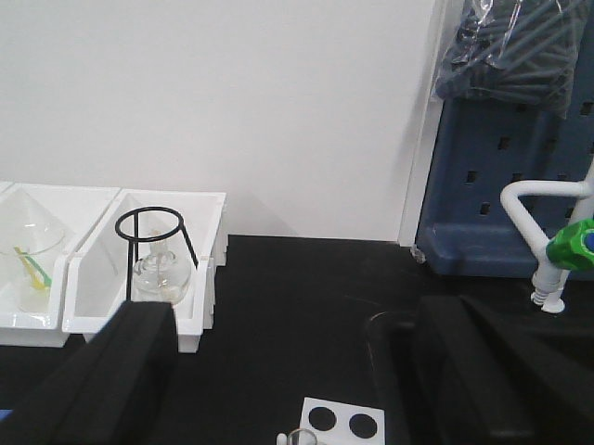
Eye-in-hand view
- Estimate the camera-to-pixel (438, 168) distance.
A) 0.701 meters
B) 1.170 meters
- A
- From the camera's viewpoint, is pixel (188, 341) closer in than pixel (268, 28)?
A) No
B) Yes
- B
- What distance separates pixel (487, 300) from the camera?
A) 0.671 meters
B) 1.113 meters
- A
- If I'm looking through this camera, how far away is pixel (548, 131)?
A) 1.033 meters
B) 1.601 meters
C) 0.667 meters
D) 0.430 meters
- C
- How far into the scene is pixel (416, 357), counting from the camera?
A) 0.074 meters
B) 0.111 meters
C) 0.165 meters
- B
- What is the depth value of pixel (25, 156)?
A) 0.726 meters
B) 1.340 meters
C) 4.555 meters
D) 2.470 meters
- A
